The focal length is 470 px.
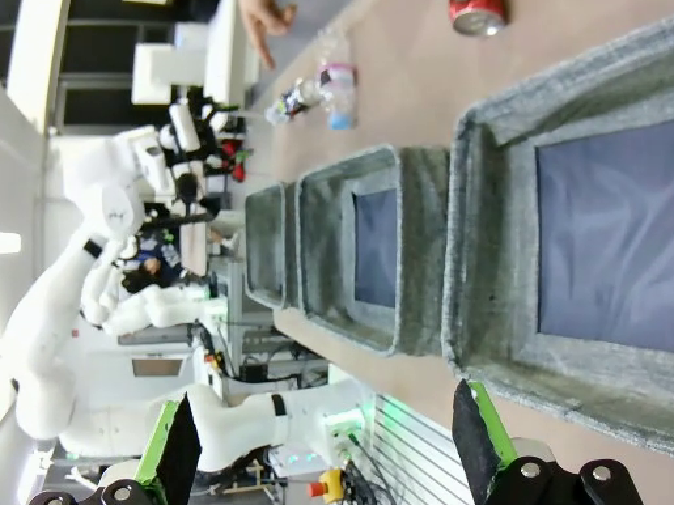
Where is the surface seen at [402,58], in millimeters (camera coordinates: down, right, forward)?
(-256, 88, 591)

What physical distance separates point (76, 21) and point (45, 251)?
3009mm

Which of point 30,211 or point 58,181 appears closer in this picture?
point 30,211

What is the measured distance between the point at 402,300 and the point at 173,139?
1.650 feet

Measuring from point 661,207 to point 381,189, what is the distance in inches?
15.93

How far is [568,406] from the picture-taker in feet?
0.849

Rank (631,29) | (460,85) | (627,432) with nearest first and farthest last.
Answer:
(627,432), (631,29), (460,85)

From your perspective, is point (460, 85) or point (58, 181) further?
point (58, 181)

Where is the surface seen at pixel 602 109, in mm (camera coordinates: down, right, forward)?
(-105, 192, 298)

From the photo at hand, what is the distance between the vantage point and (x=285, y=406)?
0.954 meters

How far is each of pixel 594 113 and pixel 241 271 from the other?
2.215 m

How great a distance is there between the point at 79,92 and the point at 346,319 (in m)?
5.823

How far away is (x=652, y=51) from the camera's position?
0.694 ft

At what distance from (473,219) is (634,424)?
218 millimetres

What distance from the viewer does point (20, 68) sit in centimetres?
445.7

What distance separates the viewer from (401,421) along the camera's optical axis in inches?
33.91

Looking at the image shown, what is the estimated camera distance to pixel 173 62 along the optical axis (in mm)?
3894

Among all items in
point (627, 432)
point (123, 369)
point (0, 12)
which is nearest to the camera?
point (627, 432)

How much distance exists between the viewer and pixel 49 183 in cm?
489.4

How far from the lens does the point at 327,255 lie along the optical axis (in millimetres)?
731

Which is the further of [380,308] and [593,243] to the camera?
[380,308]

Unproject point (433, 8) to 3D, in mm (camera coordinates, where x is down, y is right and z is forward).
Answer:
(-293, 119, 516)

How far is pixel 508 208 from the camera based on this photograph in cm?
40.9
